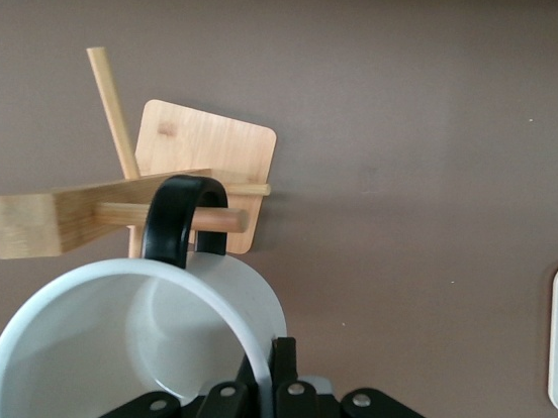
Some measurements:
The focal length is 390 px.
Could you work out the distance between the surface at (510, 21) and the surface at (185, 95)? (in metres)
About 0.406 metres

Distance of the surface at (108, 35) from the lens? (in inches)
About 18.6 inches

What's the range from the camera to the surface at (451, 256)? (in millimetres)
About 499 millimetres

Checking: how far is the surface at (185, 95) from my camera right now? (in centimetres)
About 47.9 centimetres

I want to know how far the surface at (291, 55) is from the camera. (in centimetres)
About 47.1 centimetres

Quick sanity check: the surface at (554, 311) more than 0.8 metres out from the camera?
No

